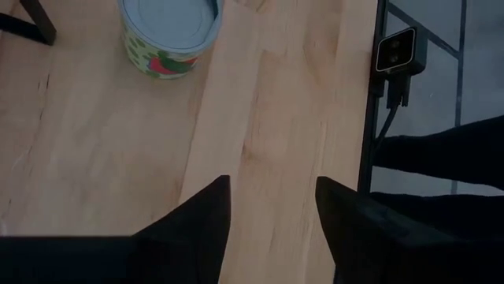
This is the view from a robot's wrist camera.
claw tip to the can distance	5 inches
